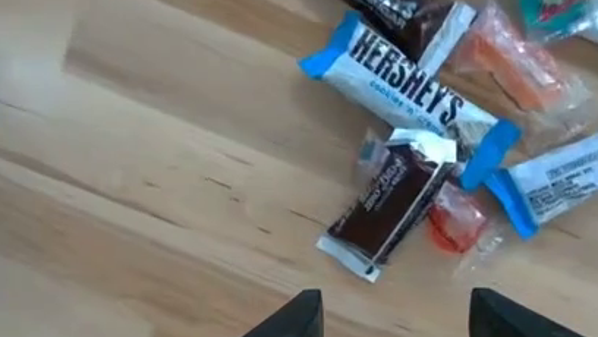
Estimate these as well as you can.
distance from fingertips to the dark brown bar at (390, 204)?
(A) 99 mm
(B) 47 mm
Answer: A
